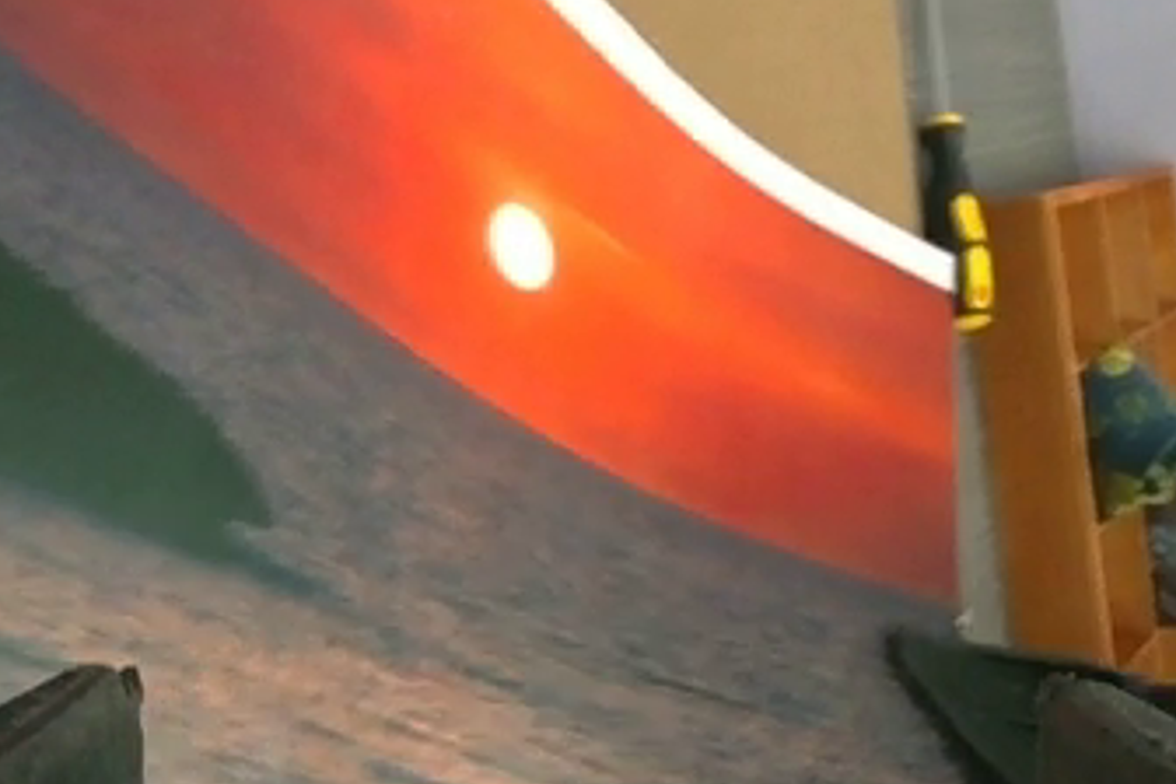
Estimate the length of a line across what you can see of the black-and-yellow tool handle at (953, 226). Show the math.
Actual size ≈ 10.5 cm
Edge pixels: (931, 118), (975, 331)
Size in the image = √((975 − 931)² + (331 − 118)²) = 217 px
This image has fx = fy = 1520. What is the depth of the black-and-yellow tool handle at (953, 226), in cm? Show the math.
Depth = focal length × actual size / size in the image = 1520 × 10.5 / 217 = 73.5 cm
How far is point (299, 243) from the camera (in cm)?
37.8
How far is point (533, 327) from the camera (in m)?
0.450
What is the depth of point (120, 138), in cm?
33.4
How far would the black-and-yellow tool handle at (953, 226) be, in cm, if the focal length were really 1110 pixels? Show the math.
Depth = focal length × actual size / size in the image = 1110 × 10.5 / 217 = 53.7 cm
